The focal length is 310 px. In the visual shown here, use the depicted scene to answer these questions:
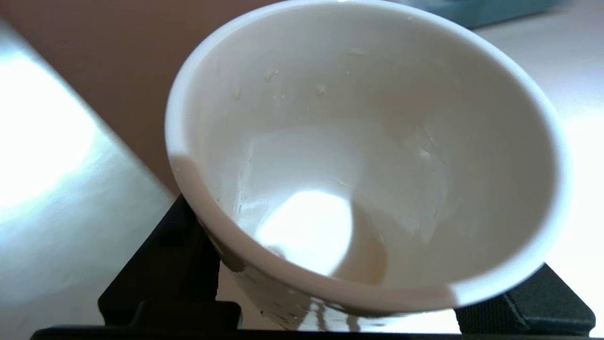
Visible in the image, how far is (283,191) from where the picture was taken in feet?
0.49

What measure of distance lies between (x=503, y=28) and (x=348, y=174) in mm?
432

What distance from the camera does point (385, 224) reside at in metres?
0.14

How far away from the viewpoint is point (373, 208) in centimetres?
14.7

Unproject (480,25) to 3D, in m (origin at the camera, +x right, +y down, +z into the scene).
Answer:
(0.240, -0.199, 0.408)

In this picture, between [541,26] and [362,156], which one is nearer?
[362,156]

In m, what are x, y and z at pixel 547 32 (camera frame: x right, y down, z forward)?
(0.351, -0.201, 0.433)

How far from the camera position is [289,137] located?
0.13 meters

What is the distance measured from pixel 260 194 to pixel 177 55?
35.1cm

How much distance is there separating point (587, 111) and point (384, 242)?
38.4 centimetres

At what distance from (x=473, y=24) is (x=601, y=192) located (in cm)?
24.8

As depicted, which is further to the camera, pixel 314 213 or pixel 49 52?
pixel 49 52

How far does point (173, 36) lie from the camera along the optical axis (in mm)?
390

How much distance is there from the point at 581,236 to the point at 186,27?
48.9 centimetres

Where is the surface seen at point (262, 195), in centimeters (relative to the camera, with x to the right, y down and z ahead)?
(-1.9, 1.0, 14.3)

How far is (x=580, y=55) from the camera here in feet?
1.33

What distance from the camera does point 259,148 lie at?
0.12 m

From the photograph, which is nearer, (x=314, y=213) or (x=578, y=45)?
(x=314, y=213)

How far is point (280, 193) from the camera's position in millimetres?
148

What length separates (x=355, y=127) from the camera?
0.420ft
